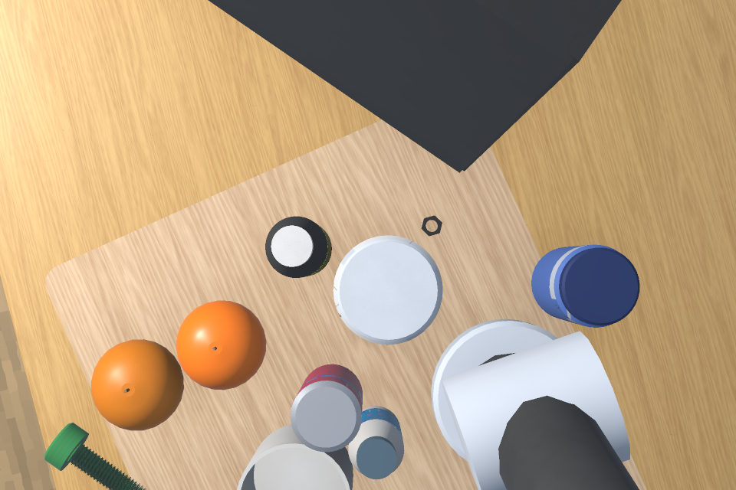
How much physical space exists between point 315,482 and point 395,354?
130mm

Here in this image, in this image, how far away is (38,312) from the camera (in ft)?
2.972

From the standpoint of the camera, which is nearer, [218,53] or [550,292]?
[550,292]

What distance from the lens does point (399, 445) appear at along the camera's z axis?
31.64 inches

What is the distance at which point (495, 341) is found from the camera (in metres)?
0.869

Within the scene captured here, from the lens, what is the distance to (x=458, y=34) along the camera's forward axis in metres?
0.476

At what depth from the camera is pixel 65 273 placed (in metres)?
0.905

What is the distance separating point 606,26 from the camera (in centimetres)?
91.0

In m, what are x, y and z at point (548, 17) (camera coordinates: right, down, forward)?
(0.071, -0.090, 0.413)

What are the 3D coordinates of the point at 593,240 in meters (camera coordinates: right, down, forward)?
(0.196, -0.004, 0.907)

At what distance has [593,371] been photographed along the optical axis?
27.89 inches

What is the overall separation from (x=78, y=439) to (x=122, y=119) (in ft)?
0.908

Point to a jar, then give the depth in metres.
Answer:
(388, 289), 0.803 metres

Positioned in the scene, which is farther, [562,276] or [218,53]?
[218,53]

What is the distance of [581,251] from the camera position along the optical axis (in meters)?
0.781

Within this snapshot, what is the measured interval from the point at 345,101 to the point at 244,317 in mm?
210

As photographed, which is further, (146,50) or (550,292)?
(146,50)

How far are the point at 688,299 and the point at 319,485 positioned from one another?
0.358m
